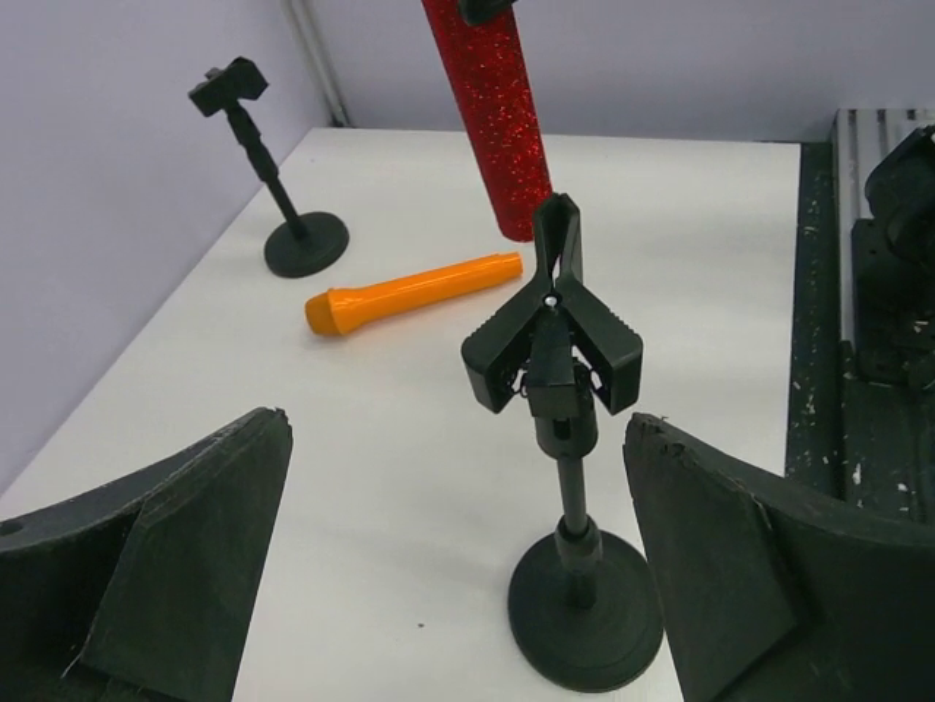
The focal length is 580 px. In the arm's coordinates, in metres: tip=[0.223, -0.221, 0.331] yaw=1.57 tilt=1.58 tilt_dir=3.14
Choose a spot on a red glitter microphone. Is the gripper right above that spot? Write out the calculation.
Red glitter microphone: at (482, 54)
Spot straight below the gripper: (562, 669)
Error right in the image ≈ 0.015 m, ignoring height (the point only appears left of the landing spot because of the viewpoint)
Error up in the image ≈ 0.192 m
Image right, in the arm's axes = (cos(yaw), sin(yaw)) = (cos(1.57), sin(1.57)) = (0.001, 1.000)
Image up, in the arm's axes = (-sin(yaw), cos(yaw)) = (-1.000, 0.001)
Move = error right * image right + error up * image up = 0.015 * (0.001, 1.000) + 0.192 * (-1.000, 0.001) = (-0.192, 0.015) m
New position = tip + move = (0.223, -0.221) + (-0.192, 0.015) = (0.031, -0.206) m
Length of the move = sqrt((-0.192)^2 + 0.015^2) = 0.193 m
Lined up (within 0.02 m)? 0.193 >= 0.02, so no
